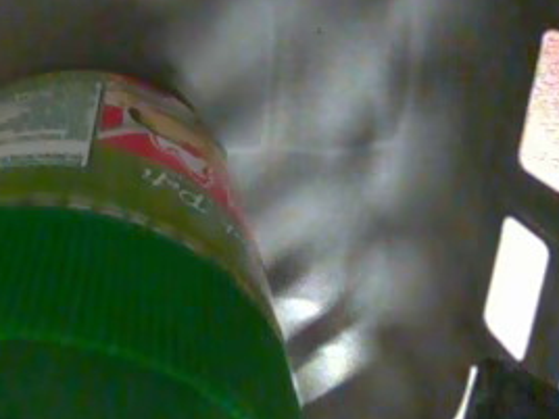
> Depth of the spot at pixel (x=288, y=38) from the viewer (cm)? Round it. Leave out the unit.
13
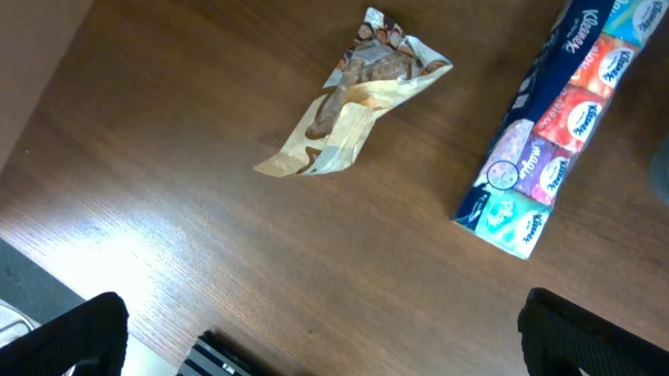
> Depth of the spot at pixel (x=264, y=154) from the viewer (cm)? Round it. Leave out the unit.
43
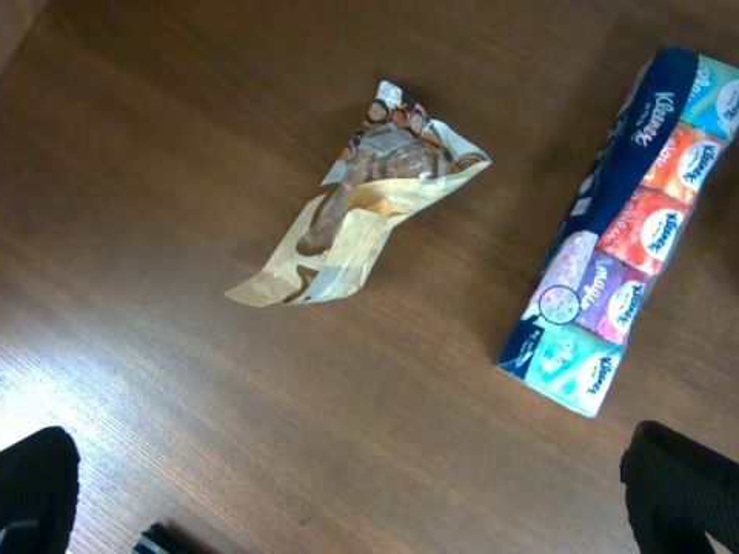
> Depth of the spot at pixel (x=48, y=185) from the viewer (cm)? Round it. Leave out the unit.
46
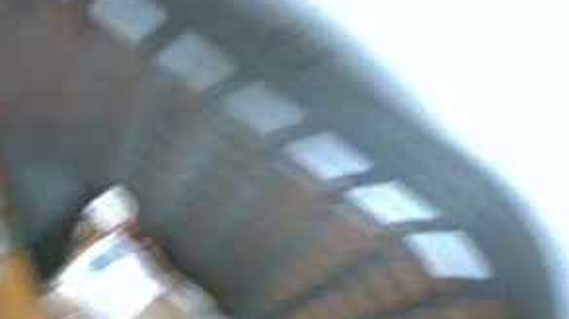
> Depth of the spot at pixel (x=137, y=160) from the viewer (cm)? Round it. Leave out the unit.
39
